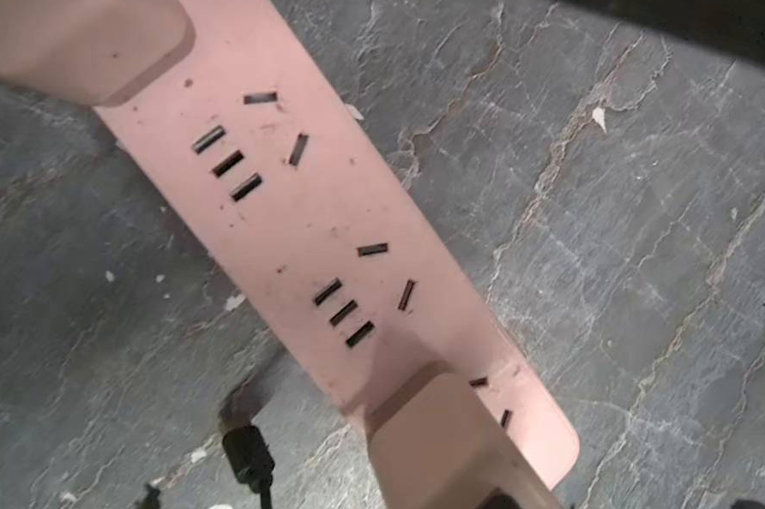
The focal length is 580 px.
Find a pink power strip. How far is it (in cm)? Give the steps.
Position in the image: (244, 137)
Opposite edges: (151, 180), (315, 64)
Size in pixels = √((315 − 151)² + (180 − 64)²) = 201 px
Physical size ≈ 4.3 cm
Depth = focal length × physical size ÷ size in pixels = 580 × 4.3 ÷ 201 = 12.4 cm
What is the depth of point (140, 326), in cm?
15.0
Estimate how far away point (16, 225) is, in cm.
14.2
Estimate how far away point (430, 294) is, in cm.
14.3
